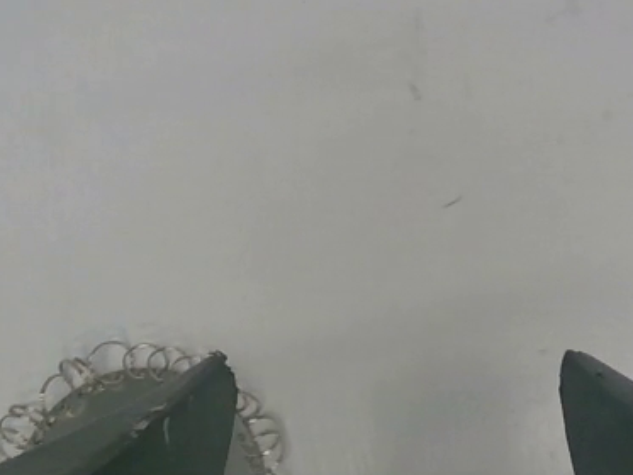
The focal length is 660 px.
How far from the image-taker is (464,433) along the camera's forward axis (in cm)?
31.9

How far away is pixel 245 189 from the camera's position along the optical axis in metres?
0.38

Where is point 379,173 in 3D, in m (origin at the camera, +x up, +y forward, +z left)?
(0.034, 0.365, -0.035)

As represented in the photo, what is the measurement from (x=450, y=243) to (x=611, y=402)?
0.24m

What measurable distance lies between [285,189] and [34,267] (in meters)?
0.15

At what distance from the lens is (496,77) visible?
364 mm

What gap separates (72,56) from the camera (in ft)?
1.40

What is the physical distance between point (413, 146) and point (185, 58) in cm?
14.7

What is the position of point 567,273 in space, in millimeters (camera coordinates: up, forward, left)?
(-18, 327, -129)

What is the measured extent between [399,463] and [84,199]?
23.2 cm

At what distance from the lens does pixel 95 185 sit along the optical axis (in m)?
0.40

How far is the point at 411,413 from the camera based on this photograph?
1.074 ft

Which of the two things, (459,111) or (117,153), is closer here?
(459,111)

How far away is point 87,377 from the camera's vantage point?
37.1 centimetres

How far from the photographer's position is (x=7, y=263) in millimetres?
400

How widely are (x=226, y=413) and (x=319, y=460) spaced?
0.670 ft

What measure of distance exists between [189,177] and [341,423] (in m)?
0.16

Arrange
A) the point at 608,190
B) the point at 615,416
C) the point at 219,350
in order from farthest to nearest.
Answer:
the point at 219,350 > the point at 608,190 > the point at 615,416

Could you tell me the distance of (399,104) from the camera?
14.67 inches

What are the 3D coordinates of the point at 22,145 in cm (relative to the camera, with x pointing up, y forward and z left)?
(5.3, 41.8, 17.1)

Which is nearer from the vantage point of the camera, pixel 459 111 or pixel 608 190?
pixel 608 190

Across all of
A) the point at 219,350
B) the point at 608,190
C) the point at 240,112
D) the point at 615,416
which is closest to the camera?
the point at 615,416
